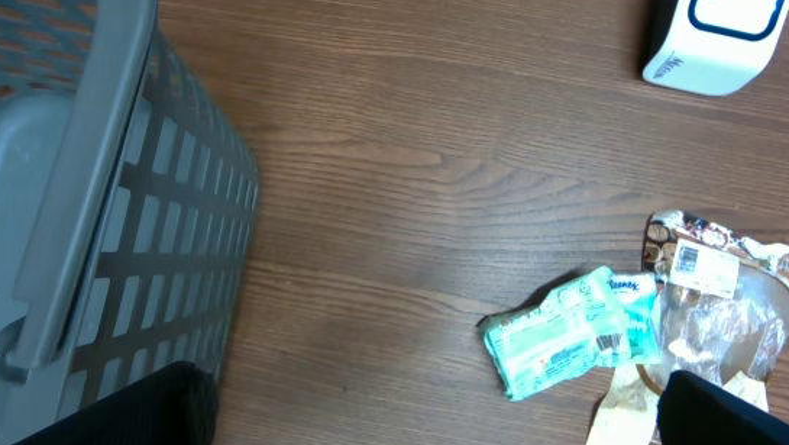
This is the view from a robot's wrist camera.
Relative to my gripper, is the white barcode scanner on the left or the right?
right

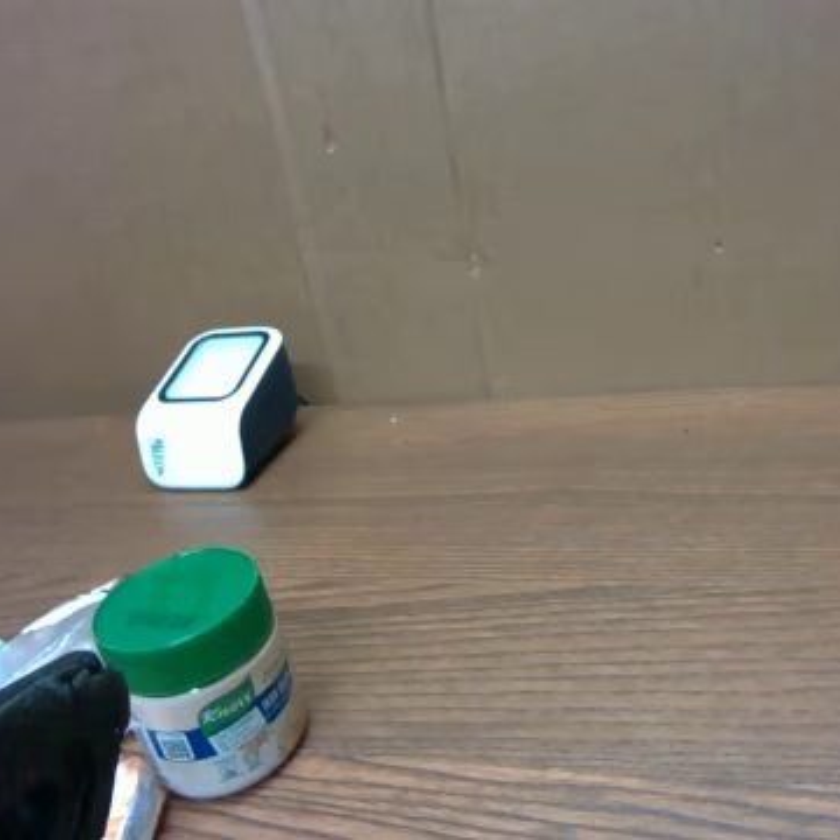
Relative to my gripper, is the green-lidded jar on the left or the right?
left

